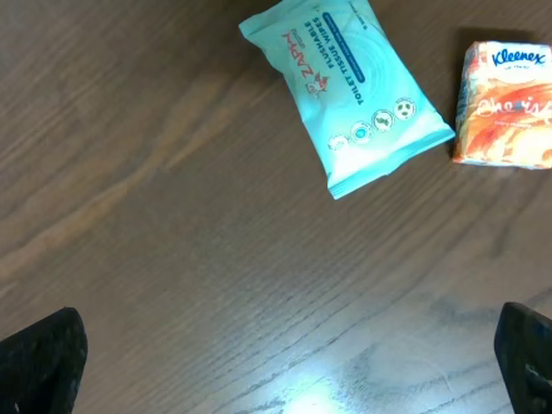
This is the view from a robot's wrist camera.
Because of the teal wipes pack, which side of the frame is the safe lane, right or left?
left

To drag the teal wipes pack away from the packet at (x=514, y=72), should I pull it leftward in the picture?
yes

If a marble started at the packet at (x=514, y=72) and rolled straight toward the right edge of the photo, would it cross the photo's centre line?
no

